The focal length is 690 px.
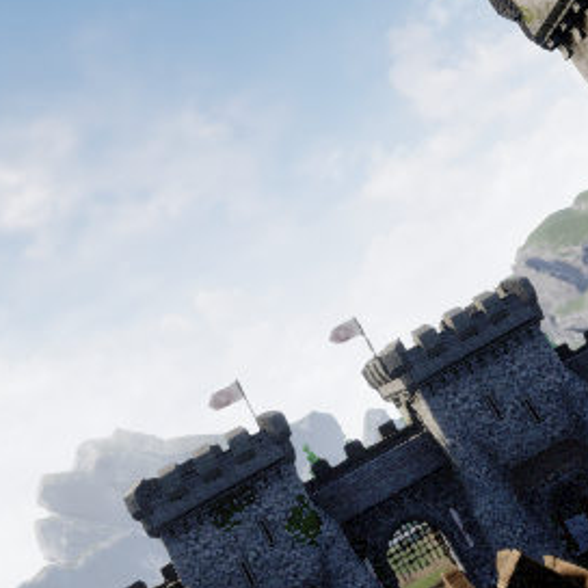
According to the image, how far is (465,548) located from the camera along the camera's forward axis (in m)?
49.8

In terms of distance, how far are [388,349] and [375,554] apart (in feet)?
46.8

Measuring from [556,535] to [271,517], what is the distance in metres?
18.6

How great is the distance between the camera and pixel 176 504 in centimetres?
4587

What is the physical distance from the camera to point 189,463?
56.3 m

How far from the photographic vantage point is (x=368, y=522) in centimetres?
4984

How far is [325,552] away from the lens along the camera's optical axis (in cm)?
4616

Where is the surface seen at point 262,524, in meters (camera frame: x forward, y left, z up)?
(46.28, 2.27, -15.03)

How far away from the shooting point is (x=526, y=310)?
49.6 meters

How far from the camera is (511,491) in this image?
46932 millimetres

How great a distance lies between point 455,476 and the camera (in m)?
50.8

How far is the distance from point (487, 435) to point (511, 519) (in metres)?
5.41

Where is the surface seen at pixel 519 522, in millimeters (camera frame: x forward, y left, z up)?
(46155, -14248, -14475)

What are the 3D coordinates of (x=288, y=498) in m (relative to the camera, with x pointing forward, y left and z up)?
(46.75, 0.56, -13.45)

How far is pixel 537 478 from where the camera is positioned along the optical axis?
154 feet
